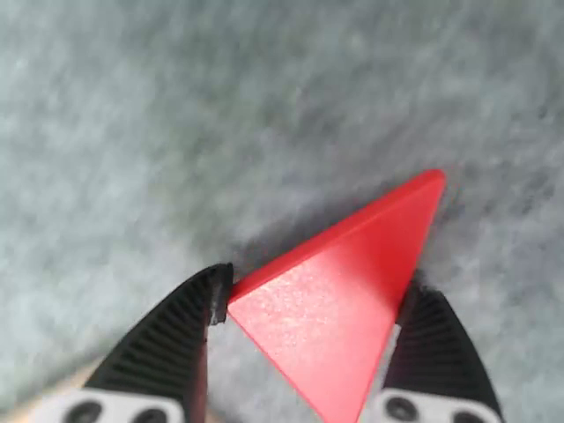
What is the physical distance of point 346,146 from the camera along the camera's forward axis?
0.107 m

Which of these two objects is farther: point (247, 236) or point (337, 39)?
point (247, 236)

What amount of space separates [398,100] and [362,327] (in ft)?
0.215

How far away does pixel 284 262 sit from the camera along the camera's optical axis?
0.113 metres

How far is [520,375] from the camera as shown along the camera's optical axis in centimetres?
14.5

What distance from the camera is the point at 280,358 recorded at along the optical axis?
12.5 centimetres

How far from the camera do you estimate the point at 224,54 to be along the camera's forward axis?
0.098m

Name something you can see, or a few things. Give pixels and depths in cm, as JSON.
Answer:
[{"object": "red triangle", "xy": [339, 308], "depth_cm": 11.7}]

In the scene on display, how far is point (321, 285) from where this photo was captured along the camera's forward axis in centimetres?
11.3

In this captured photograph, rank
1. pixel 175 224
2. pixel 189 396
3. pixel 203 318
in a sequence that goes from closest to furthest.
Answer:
pixel 189 396, pixel 203 318, pixel 175 224

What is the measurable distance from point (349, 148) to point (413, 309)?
0.150 ft

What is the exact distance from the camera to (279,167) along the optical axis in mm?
111

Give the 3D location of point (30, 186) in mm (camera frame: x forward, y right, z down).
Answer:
(120, -74, -6)

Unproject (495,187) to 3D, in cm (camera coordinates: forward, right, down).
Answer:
(10.9, 5.9, -0.5)

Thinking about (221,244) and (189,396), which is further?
(221,244)

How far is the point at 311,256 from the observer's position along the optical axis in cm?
10.9

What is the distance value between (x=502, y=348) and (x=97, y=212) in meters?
0.142
